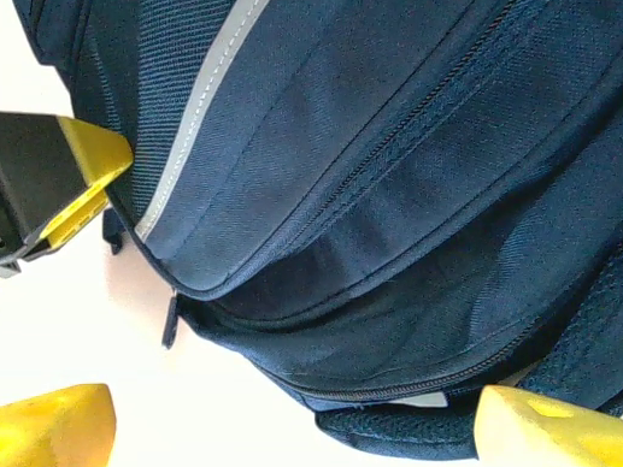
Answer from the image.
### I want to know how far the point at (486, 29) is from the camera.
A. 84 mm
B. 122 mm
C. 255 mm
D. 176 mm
B. 122 mm

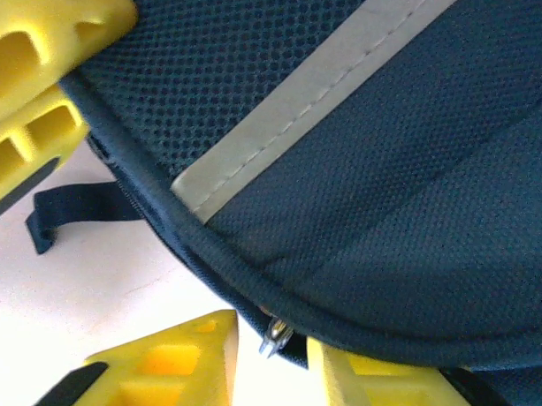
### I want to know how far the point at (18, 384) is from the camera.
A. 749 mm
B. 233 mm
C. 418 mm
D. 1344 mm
B. 233 mm

